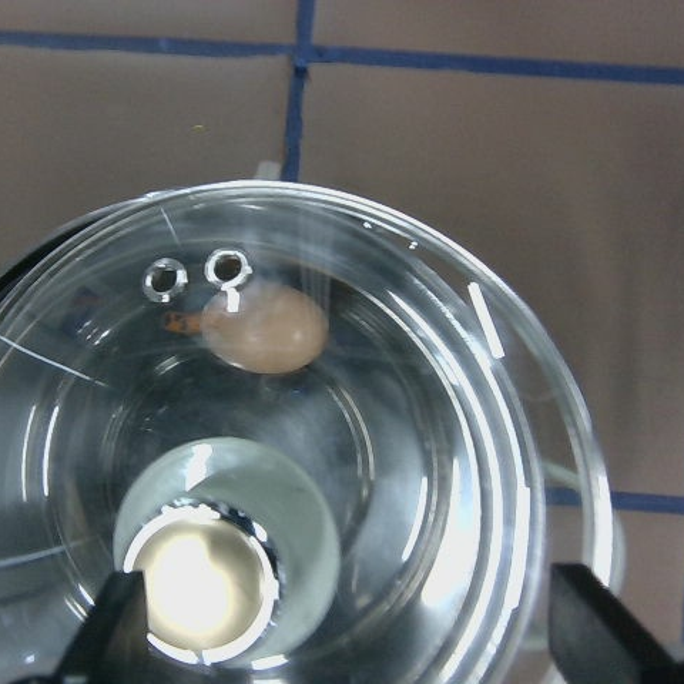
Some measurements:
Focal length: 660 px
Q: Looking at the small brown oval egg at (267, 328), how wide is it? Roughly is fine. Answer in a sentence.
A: The width across the small brown oval egg at (267, 328) works out to 2 in.
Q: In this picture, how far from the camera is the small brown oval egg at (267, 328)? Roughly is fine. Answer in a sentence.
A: The small brown oval egg at (267, 328) is at a depth of 12 in.
